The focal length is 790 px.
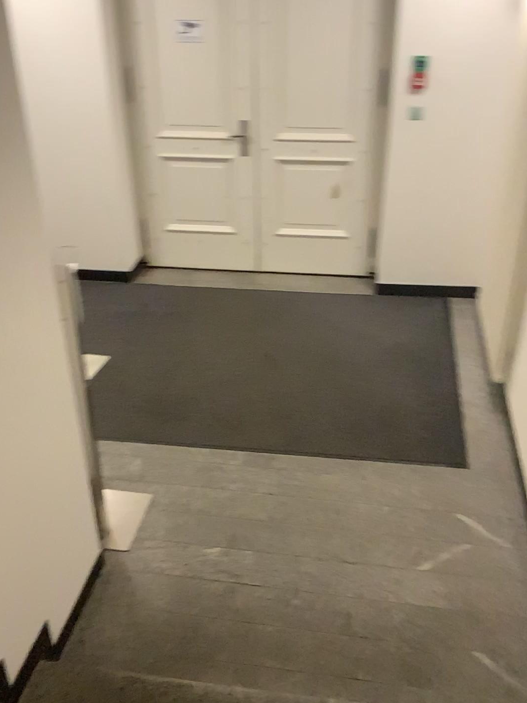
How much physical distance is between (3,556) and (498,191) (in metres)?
2.92

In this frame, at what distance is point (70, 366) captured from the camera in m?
3.03

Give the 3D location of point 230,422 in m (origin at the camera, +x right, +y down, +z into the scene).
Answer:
(-0.19, 0.40, 4.44)

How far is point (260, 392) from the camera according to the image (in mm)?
4714

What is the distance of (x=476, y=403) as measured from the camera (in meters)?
4.57

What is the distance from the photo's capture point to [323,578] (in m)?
3.41

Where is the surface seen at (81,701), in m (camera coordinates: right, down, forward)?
(-0.62, 1.19, 2.63)

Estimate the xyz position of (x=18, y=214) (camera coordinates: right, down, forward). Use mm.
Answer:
(-755, -422, 2433)

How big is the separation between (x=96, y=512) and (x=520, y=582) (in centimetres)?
188

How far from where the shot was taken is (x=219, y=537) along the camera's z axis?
3.64 meters

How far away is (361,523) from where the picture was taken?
3.72 meters

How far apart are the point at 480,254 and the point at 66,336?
2.41 meters

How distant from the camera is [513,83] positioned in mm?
3724

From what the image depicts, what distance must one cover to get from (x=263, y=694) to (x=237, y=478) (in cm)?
138

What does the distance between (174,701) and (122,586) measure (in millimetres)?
777

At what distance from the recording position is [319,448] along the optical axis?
421 cm

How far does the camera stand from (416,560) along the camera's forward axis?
11.5ft
